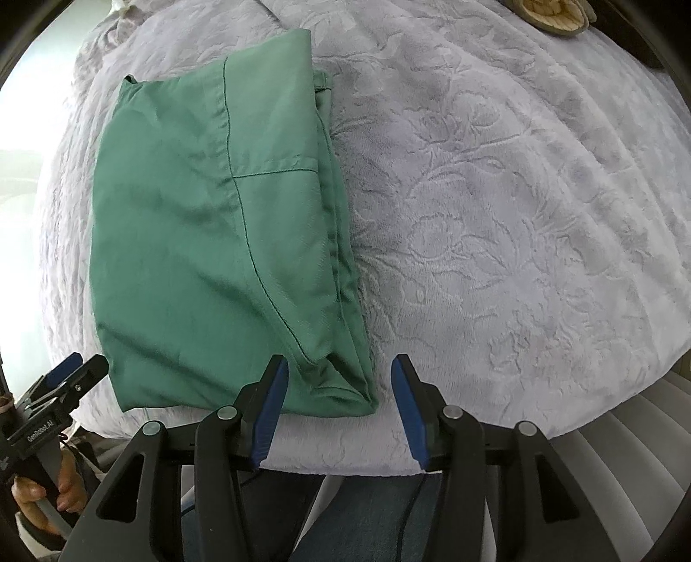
the point at (480, 371) camera range = 17.8 cm
camera-to-point at (167, 423) distance = 25.2 cm
measured depth of the point at (438, 338) = 18.7 cm
sensor-to-point at (117, 233) distance = 19.8 cm
the point at (496, 221) distance from viewpoint = 17.3 cm
